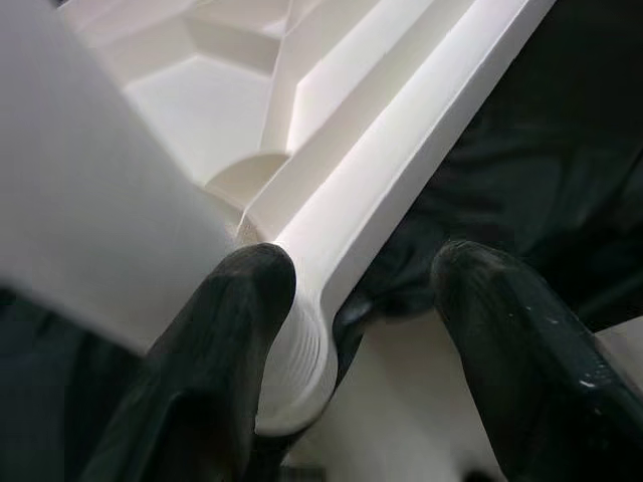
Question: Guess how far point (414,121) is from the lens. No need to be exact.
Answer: 17 cm

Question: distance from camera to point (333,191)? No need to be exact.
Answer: 16 cm

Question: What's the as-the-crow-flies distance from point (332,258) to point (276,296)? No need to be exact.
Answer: 6 cm

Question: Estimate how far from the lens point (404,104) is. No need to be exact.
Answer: 18 cm

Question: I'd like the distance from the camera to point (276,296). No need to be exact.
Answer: 9 cm

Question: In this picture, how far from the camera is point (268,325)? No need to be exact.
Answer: 8 cm

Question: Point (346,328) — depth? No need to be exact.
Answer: 17 cm

